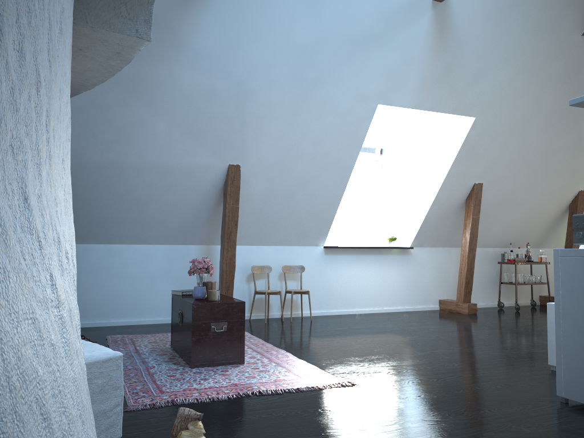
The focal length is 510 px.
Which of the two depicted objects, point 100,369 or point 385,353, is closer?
point 100,369

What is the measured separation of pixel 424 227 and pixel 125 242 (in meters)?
4.16

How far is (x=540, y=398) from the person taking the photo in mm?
3105

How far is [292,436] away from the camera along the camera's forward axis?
96.6 inches

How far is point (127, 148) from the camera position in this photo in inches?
207

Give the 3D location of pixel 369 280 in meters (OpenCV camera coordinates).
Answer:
(1.12, 0.88, 7.30)

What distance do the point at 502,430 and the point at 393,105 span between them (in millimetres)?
4124

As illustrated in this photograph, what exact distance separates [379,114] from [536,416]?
4.23 metres

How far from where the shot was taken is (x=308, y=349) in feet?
15.1

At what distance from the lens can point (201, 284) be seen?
4558 millimetres

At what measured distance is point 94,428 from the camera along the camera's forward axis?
2.21 feet

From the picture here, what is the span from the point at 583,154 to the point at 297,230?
4.42 metres

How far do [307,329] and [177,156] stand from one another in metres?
2.42

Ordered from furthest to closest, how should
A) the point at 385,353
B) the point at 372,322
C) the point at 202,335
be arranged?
the point at 372,322 → the point at 385,353 → the point at 202,335

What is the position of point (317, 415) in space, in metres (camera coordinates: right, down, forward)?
(0.14, 1.08, 2.77)

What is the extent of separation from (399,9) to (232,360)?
3.82 m

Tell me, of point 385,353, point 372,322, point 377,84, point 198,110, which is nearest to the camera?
point 385,353

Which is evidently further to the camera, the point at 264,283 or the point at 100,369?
the point at 264,283

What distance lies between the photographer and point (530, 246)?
7851 mm

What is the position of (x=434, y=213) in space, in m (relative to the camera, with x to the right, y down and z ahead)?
(2.05, -0.09, 7.28)

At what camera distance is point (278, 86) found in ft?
17.5

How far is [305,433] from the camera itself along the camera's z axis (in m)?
2.50

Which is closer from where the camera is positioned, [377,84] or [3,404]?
[3,404]
